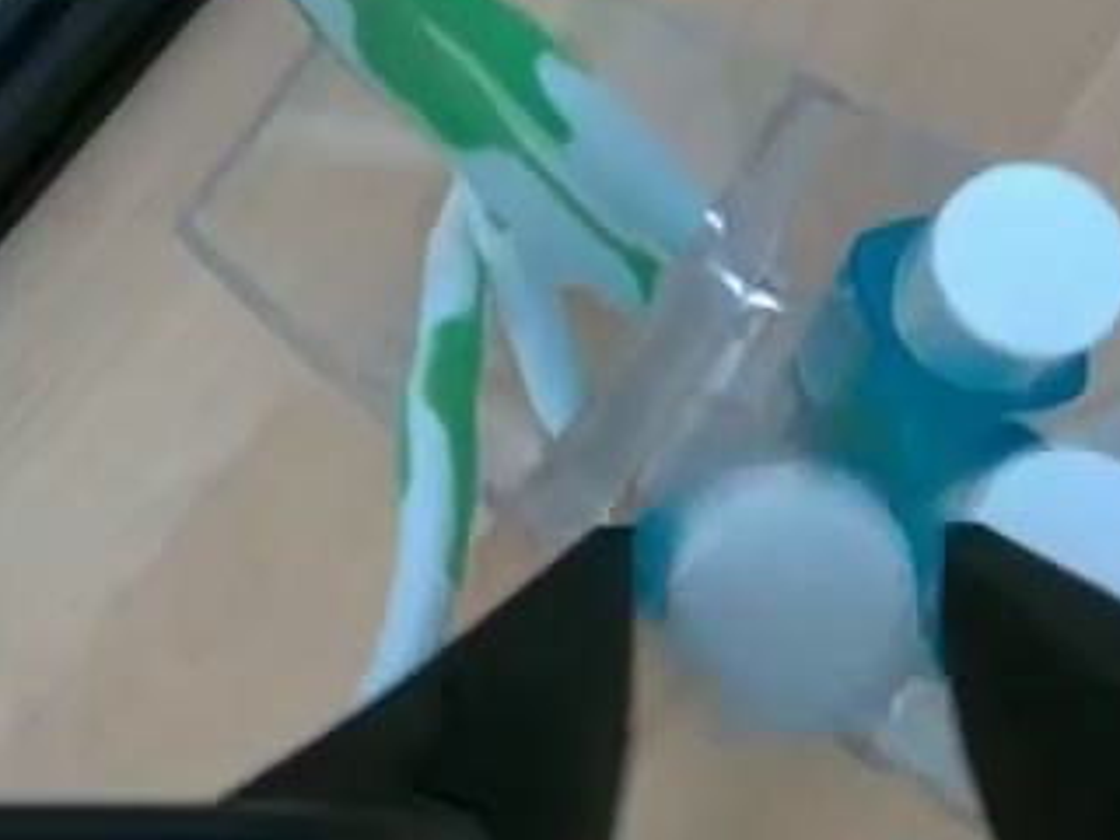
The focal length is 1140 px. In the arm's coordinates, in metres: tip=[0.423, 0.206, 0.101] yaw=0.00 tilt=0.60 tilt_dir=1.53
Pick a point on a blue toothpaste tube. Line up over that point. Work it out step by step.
Blue toothpaste tube: at (754, 582)
Spot straight below the gripper: (779, 562)
Gap right in the picture ≈ -0.004 m
Gap up in the picture ≈ -0.003 m
Picture right, in the arm's axes = (cos(yaw), sin(yaw)) = (cos(0.00), sin(0.00)) = (1.000, 0.000)
Picture up, in the arm's axes = (-sin(yaw), cos(yaw)) = (0.000, 1.000)
Move = gap right × picture right + gap up × picture up = -0.004 × (1.000, 0.000) + (-0.003) × (0.000, 1.000) = (-0.004, -0.003) m
New position = tip + move = (0.423, 0.206) + (-0.004, -0.003) = (0.419, 0.203) m
Distance to move = √((-0.004)² + (-0.003)²) = 0.005 m
Lined up before moving (within 0.02 m)? 0.005 < 0.02, so yes
